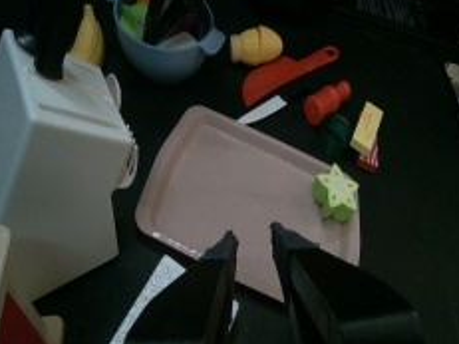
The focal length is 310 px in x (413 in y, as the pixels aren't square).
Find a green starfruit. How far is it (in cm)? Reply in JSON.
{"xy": [336, 193], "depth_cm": 36.4}
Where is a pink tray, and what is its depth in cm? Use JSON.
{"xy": [225, 185], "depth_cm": 36.7}
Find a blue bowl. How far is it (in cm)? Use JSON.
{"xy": [165, 60], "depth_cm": 38.5}
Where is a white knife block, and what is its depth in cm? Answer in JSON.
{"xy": [54, 136], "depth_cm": 19.6}
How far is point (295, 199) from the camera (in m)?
0.379
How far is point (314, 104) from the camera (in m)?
0.439
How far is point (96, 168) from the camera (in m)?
0.230
